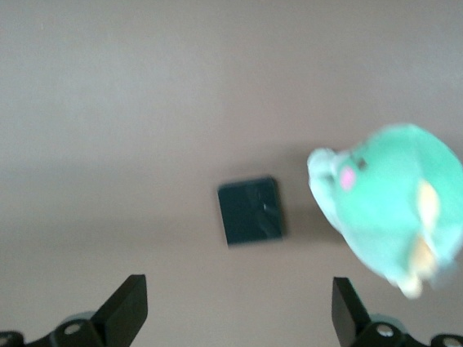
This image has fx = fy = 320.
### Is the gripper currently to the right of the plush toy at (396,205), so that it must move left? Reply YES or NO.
NO.

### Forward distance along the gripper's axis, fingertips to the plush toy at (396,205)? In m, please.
0.063 m ahead.

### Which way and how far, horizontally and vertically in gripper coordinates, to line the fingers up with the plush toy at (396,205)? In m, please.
Shift 0.106 m right and 0.027 m up.

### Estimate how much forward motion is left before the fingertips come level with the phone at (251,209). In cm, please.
Around 23.5 cm forward.

